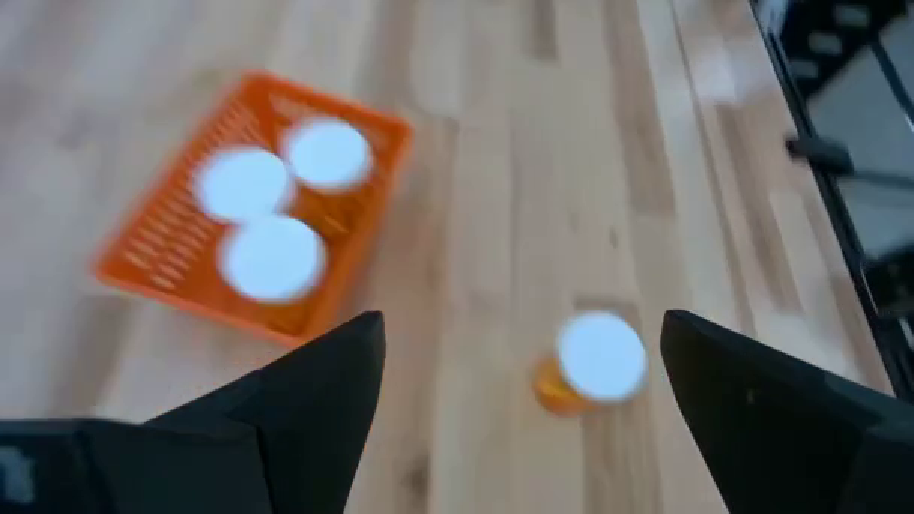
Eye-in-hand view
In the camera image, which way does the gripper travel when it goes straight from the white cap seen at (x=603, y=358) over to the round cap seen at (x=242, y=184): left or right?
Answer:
left
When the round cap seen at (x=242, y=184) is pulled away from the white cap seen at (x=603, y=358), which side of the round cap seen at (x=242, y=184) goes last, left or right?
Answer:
right
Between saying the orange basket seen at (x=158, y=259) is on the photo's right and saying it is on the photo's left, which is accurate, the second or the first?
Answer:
the second
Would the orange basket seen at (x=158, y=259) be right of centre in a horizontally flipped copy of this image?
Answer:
yes
